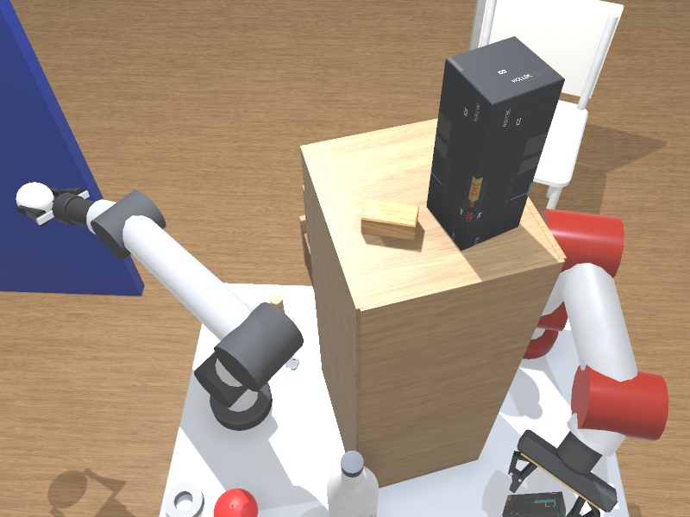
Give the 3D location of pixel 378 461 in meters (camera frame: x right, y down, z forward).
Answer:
(0.052, 0.318, 0.976)

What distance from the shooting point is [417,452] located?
0.995m

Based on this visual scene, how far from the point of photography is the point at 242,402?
43.94 inches

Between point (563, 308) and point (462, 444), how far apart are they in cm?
31.4

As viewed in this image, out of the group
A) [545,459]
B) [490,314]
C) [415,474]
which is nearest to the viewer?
[490,314]

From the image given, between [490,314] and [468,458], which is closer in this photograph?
[490,314]

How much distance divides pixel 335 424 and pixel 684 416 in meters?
1.407

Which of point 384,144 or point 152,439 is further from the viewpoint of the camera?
point 152,439

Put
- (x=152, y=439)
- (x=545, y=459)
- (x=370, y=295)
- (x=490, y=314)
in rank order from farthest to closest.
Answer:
(x=152, y=439)
(x=545, y=459)
(x=490, y=314)
(x=370, y=295)

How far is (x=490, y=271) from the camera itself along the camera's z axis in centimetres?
64.2

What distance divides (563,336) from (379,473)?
0.497m

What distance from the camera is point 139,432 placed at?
200.1 centimetres

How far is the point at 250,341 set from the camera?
844 millimetres

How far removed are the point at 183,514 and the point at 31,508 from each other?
1.097 m

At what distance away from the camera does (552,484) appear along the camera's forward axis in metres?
1.087

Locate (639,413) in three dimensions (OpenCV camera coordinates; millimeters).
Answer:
(400, 210, 848)

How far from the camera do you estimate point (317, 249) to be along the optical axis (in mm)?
825

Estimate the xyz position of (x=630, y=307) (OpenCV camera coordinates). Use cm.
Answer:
(103.5, 17.6, 225.9)

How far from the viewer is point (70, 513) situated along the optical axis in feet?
6.077

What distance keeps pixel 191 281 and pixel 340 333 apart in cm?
28.3

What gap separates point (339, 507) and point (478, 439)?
0.274 meters

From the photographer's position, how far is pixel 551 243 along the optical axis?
662mm
